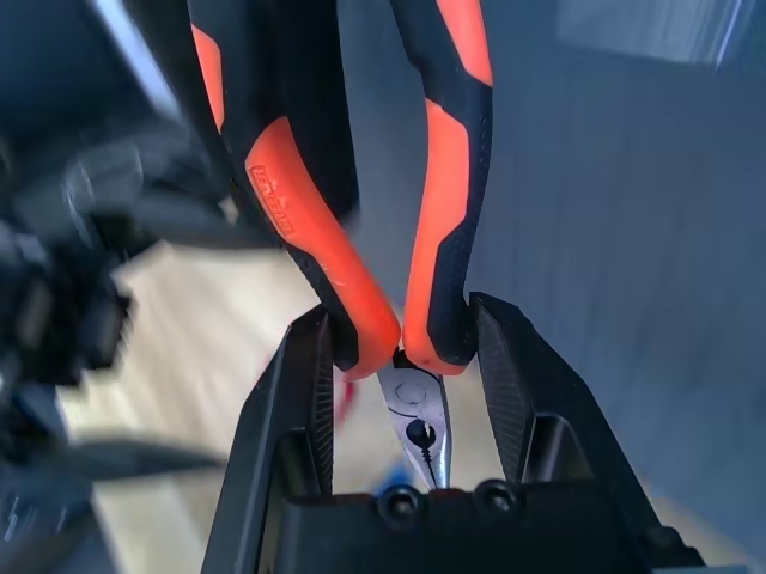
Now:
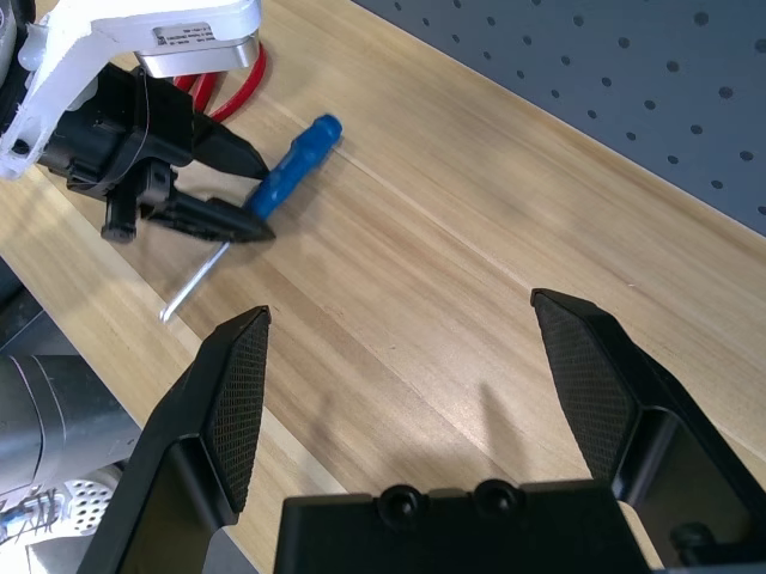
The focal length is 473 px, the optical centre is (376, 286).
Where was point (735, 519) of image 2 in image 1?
on the gripper
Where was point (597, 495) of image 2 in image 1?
on the gripper
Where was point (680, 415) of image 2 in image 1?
on the gripper
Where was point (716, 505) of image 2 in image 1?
on the gripper
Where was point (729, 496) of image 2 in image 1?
on the gripper
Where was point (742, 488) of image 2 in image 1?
on the gripper
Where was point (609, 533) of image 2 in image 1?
on the gripper
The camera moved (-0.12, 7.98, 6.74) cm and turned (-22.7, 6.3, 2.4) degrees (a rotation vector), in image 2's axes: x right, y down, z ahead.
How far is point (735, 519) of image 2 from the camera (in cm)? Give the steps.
Match in image 1: it moves with the camera, so can't triangulate
Estimated depth ≈ 6.6 cm
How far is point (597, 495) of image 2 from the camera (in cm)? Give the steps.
Match in image 1: it moves with the camera, so can't triangulate
Estimated depth ≈ 6.5 cm
